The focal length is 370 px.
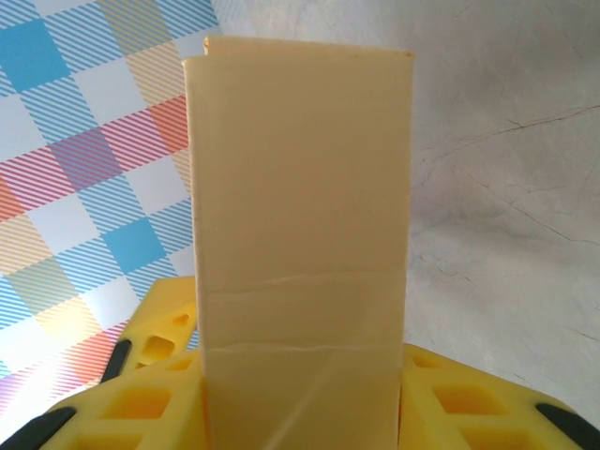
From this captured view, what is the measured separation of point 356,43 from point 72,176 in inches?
22.82

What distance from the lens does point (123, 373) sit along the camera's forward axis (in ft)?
0.454

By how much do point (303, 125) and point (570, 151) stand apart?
0.398ft

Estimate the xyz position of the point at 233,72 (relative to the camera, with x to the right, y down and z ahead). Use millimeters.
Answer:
(-11, -27, 63)

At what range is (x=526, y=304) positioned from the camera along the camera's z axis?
19.2 cm

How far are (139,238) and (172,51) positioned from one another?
341 mm

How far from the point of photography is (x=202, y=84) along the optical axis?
64mm

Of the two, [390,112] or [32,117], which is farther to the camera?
[32,117]

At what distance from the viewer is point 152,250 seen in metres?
0.701

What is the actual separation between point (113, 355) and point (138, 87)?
600 millimetres

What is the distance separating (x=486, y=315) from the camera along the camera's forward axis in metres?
0.232

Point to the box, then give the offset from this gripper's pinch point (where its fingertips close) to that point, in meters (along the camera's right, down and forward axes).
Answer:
(300, 205), offset (-0.001, -0.039, -0.025)

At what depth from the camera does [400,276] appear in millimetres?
71

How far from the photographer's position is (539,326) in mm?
190

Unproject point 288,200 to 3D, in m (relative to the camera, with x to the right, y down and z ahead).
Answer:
(-0.001, -0.005, 0.068)

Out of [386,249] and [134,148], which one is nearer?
[386,249]

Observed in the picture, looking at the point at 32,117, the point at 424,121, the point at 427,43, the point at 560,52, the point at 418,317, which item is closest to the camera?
the point at 560,52

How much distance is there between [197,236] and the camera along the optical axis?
69mm
